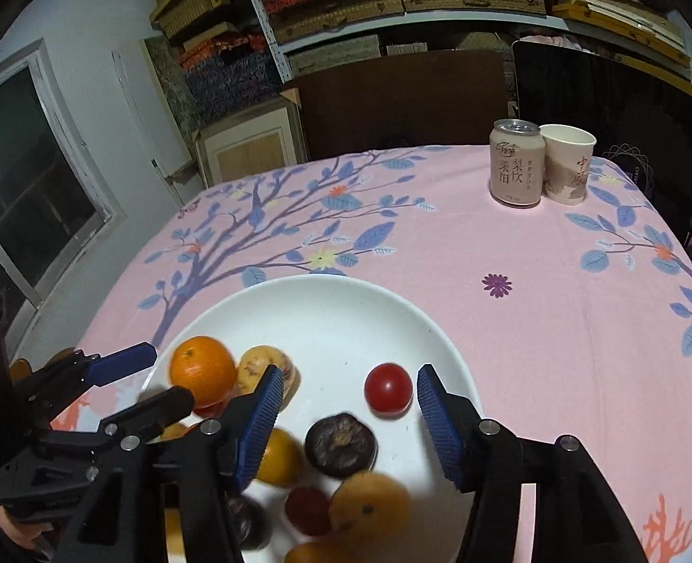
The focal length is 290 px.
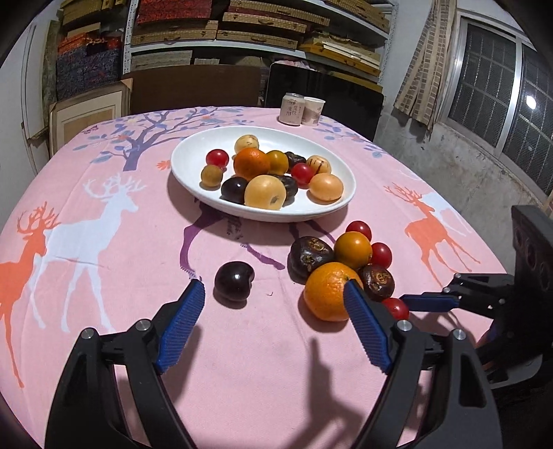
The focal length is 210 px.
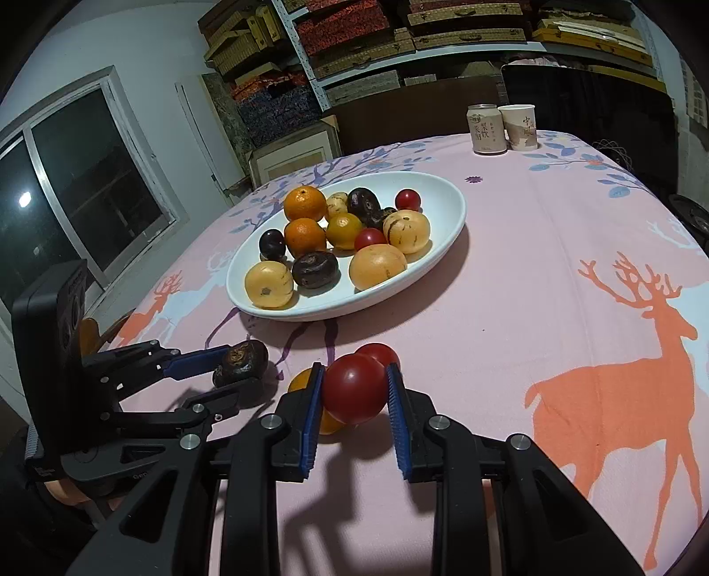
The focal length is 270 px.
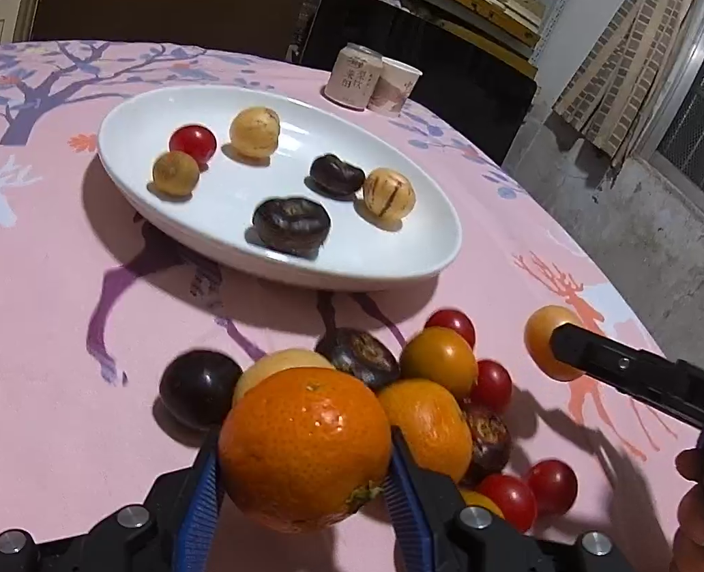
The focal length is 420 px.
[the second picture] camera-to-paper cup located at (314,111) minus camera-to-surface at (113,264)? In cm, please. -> 39.2 cm
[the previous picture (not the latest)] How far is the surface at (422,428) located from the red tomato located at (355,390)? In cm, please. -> 3.4 cm
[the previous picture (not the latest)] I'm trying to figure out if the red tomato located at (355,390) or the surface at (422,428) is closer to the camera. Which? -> the surface at (422,428)
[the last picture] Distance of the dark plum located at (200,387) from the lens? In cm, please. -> 13.3 cm
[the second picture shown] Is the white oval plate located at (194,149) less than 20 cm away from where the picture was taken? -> no
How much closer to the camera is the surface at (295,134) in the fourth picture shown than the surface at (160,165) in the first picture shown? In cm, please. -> 81.4 cm
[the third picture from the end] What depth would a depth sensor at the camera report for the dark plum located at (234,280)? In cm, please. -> 14.8 cm
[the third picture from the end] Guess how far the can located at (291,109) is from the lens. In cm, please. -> 51.5 cm
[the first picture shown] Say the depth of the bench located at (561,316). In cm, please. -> 17.9 cm
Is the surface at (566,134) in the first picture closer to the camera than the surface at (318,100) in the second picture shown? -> yes
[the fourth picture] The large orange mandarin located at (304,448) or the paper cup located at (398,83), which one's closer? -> the large orange mandarin
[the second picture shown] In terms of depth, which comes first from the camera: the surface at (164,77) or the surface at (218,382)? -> the surface at (218,382)
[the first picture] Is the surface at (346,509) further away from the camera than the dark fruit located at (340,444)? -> no
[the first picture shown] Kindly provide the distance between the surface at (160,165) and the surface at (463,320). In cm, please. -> 155.3 cm
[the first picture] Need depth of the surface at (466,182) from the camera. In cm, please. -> 33.3 cm
